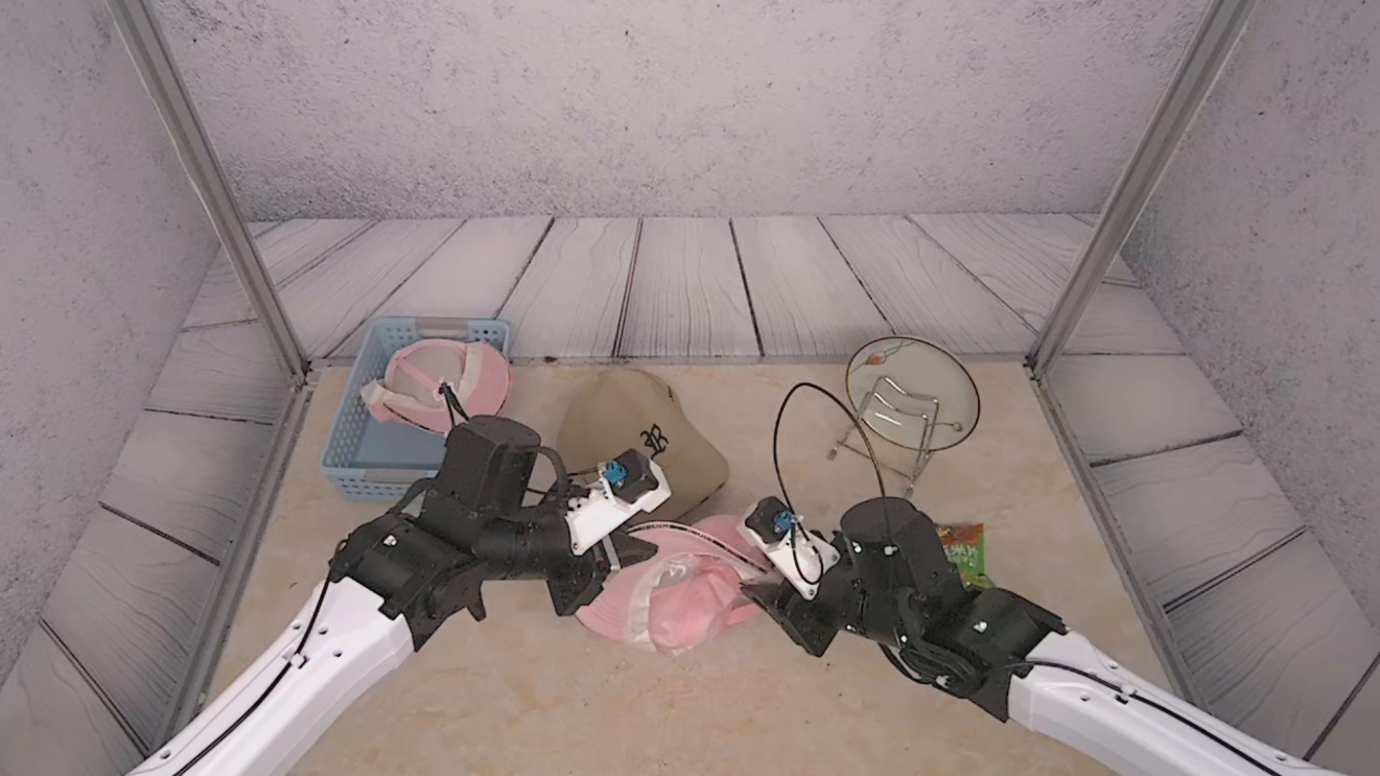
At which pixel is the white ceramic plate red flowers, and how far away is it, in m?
(912, 395), 1.013 m
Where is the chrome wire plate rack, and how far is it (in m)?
(896, 430), 1.092 m
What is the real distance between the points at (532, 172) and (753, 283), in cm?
35.8
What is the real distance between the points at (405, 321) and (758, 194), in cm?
55.0
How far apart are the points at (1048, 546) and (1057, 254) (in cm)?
41.8
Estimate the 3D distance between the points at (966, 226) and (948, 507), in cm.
38.8
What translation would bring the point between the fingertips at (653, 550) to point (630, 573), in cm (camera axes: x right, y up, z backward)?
-2.1, -1.9, 1.1
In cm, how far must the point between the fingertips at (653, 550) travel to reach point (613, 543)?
8.0
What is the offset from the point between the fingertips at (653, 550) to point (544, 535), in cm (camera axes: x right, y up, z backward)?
-8.9, 2.7, 8.9
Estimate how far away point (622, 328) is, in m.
1.223
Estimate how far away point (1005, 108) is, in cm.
96.1
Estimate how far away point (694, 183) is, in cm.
103.8
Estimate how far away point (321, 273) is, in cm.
114.5
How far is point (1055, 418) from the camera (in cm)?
122.0
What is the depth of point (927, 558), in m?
0.593
